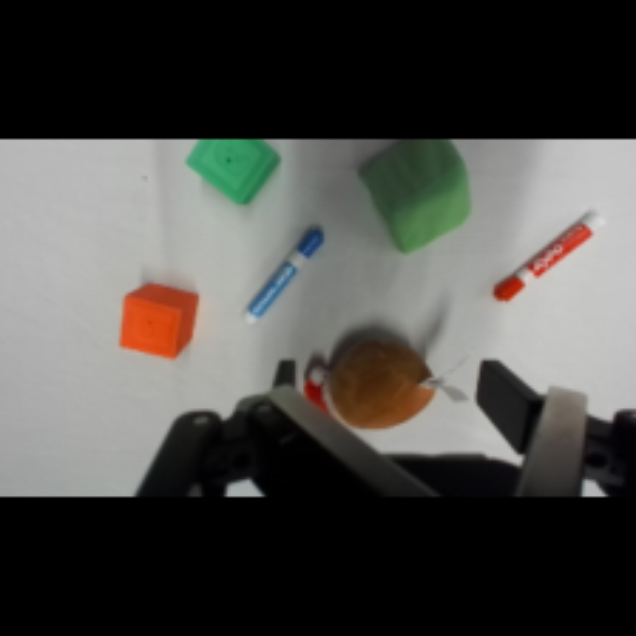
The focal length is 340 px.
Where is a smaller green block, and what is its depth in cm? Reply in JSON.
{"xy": [234, 168], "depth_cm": 29.6}
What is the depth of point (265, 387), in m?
0.415
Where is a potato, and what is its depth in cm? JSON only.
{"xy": [379, 376], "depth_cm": 33.2}
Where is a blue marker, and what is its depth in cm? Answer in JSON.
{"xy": [285, 273], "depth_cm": 35.5}
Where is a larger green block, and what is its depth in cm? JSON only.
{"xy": [413, 194], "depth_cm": 31.8}
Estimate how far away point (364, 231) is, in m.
0.360
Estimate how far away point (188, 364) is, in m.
0.404
